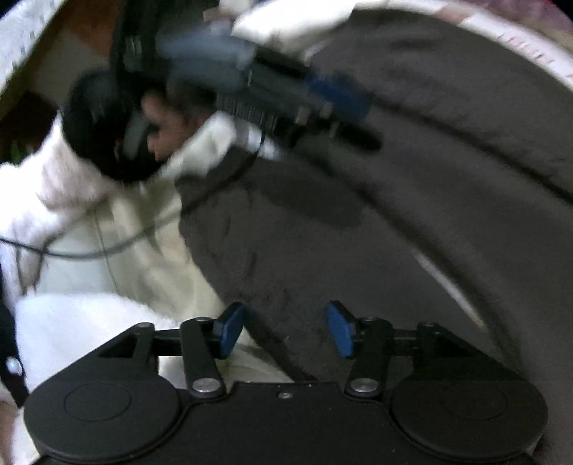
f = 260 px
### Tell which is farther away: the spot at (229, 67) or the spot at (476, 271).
spot at (476, 271)

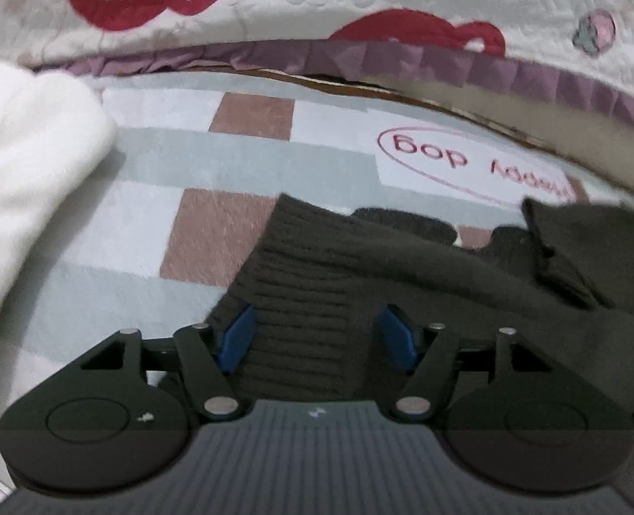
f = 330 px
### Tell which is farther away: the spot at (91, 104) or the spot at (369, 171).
spot at (369, 171)

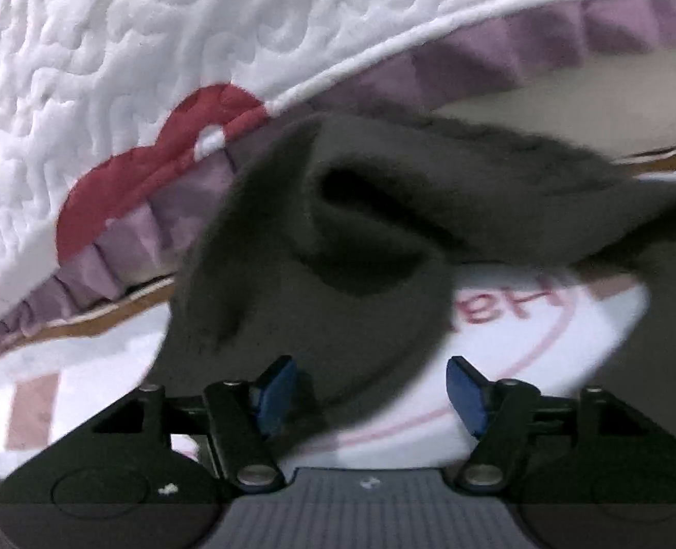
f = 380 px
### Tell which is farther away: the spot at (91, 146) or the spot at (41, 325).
spot at (41, 325)

